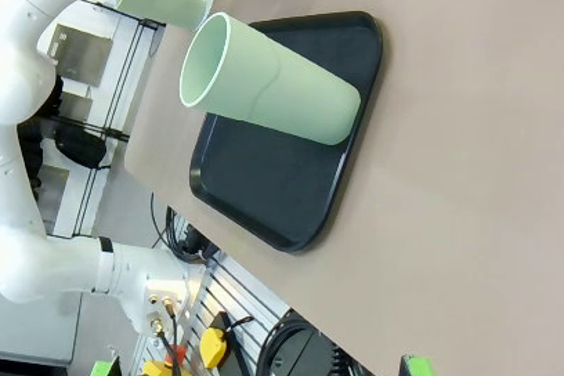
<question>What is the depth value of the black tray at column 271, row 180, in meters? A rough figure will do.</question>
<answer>0.58 m</answer>
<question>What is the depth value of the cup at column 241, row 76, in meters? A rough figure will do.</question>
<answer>0.39 m</answer>
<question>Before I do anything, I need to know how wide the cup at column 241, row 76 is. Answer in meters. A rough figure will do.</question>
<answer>0.07 m</answer>
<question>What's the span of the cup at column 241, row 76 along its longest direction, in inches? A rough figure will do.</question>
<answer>7 in</answer>
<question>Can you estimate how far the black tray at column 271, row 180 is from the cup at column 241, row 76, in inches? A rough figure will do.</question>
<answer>8 in</answer>
